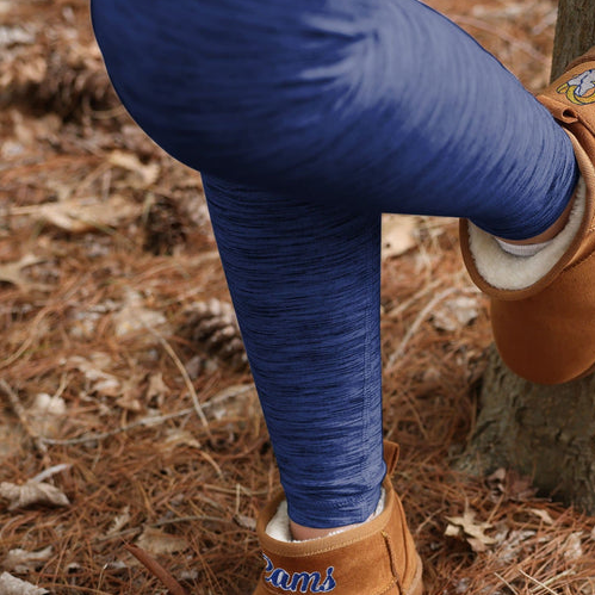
How much distance separates the camera from point x=488, y=98 (metres)? Tell me briefly.
Point x=488, y=98 lies at roughly 0.76 metres from the camera.

How much distance separates the camera from the dry brown leaf at x=84, y=214 (metres)? Tell me briefly.
The dry brown leaf at x=84, y=214 lies at roughly 1.50 metres from the camera.

How much distance separates the camera from point x=125, y=274 (metres)? Tell me briefly.
Point x=125, y=274 lies at roughly 1.43 metres from the camera.

How much distance separates the camera from point x=84, y=86 (metres)? Tell me briefly.
Point x=84, y=86 lies at roughly 1.69 metres from the camera.

How much distance separates the camera from point x=138, y=271 (metres)? Tell me briefly.
Point x=138, y=271 lies at roughly 1.43 metres from the camera.

If you stretched a string from point x=138, y=271 straight to the dry brown leaf at x=84, y=214, how long would it be (metres)? Tell me briefly.
From point x=138, y=271 to the dry brown leaf at x=84, y=214 it is 0.13 metres.

How far is point x=488, y=98 to point x=84, y=86 (metres)? Tell me briefly.
Point x=84, y=86 lies at a distance from point x=488, y=98 of about 1.06 metres.

